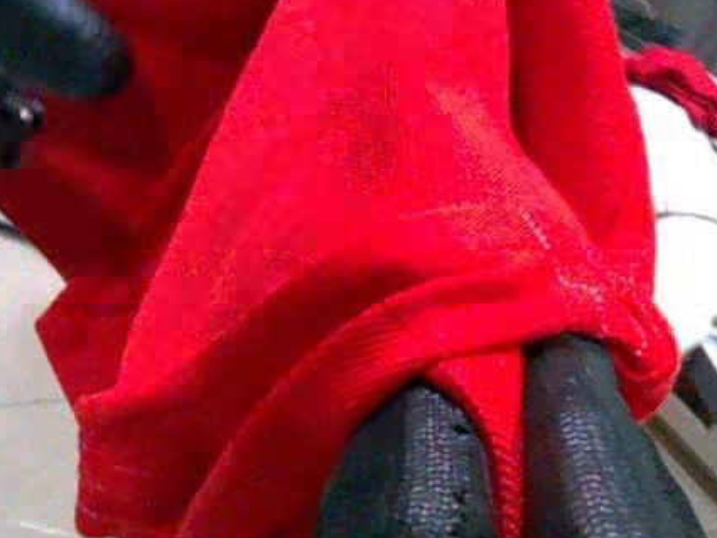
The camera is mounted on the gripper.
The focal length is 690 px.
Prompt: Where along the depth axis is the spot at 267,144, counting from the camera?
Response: Roughly 10.2 centimetres from the viewpoint.

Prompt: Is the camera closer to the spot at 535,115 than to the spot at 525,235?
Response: No

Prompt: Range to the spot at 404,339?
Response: That's 6.9 centimetres.

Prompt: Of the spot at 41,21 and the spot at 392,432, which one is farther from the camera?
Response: I'd go with the spot at 41,21.

